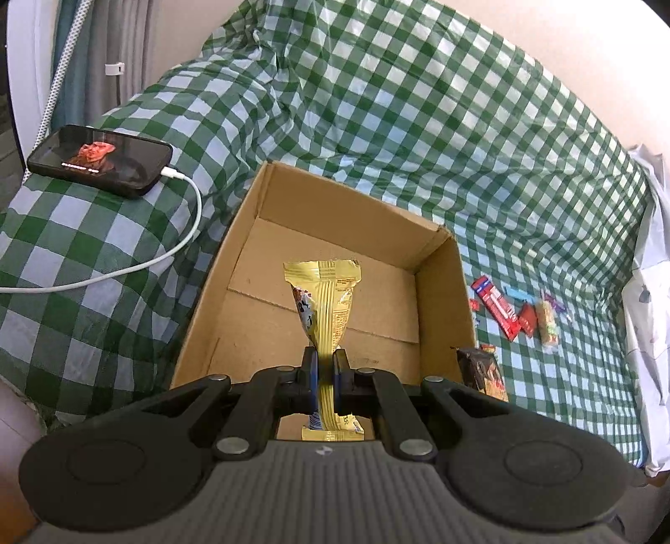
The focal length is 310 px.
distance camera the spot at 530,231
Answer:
That's 0.672 m.
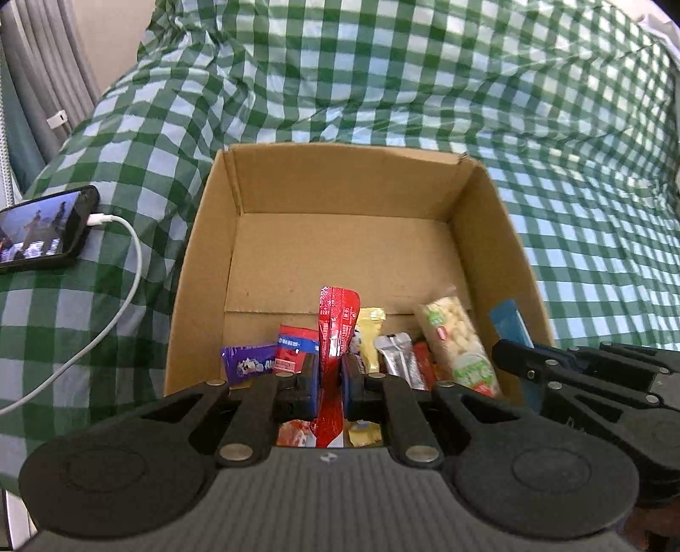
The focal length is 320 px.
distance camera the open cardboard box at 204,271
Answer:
That's 0.254 m.
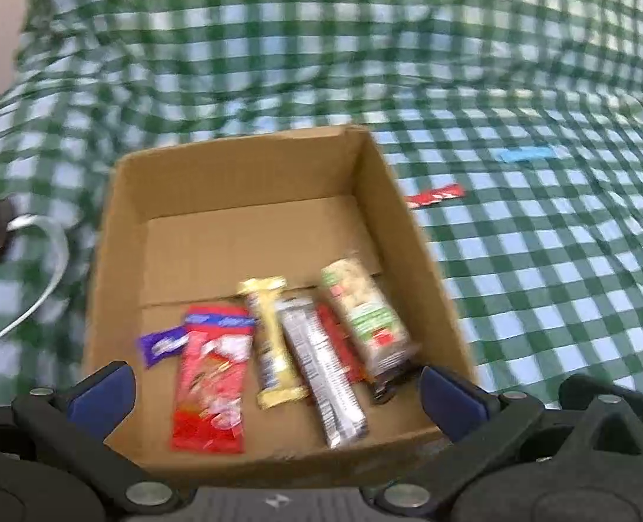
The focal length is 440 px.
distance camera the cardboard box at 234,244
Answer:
That's 0.493 m.
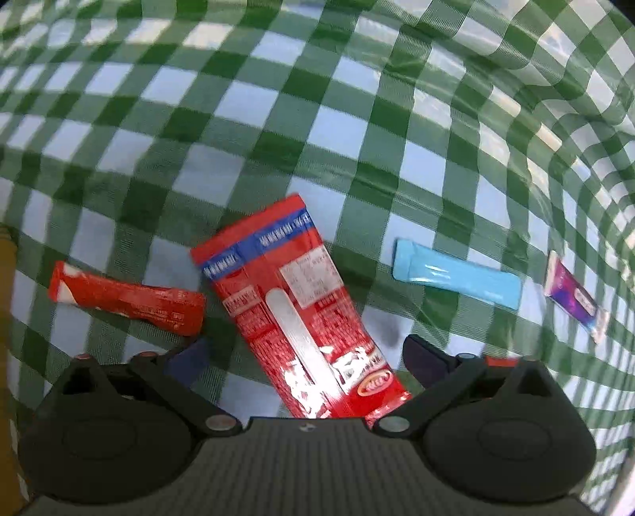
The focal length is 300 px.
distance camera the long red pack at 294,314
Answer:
That's 0.146 m.
